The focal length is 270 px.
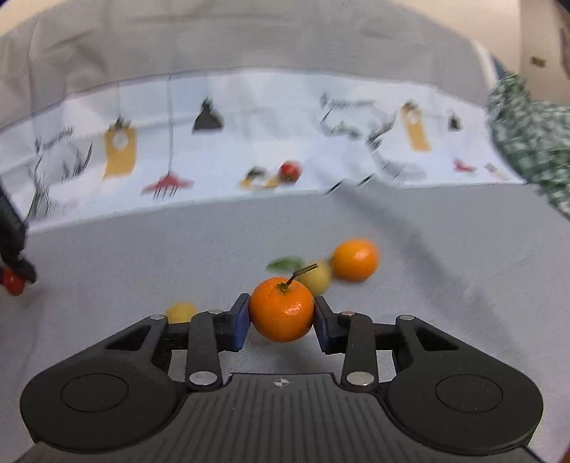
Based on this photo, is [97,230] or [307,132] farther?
[307,132]

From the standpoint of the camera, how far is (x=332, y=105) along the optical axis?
19.54 inches

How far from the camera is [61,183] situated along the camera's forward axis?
1.142ft

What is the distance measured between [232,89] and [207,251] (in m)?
0.346

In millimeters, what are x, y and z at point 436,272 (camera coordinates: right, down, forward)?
(142, 32, 218)

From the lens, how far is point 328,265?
0.773 ft

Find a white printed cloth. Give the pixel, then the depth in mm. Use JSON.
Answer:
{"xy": [270, 142], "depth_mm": 455}

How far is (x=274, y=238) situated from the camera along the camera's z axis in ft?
0.884

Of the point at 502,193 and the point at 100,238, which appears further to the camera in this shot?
the point at 502,193

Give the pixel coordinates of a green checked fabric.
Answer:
(531, 142)

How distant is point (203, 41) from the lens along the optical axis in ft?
1.266

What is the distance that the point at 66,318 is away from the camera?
0.166 meters

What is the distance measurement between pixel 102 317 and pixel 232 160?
31.8cm

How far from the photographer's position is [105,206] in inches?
12.53

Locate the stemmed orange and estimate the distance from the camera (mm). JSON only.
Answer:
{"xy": [282, 310], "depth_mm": 119}

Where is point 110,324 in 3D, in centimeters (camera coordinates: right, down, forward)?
(-13.6, 6.8, 17.0)

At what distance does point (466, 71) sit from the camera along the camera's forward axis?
58.4 cm

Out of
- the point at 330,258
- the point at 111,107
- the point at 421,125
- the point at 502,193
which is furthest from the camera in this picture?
the point at 421,125

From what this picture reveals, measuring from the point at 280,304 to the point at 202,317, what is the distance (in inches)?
1.59

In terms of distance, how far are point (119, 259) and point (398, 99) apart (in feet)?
2.020
